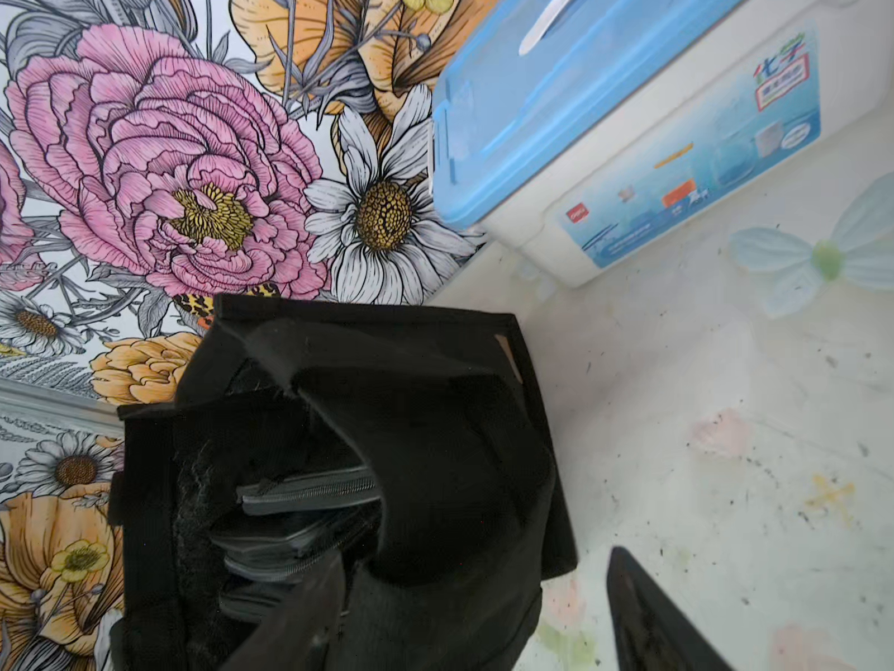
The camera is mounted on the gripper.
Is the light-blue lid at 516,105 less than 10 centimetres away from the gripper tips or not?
nope
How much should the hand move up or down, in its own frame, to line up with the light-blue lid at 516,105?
11.6 centimetres up
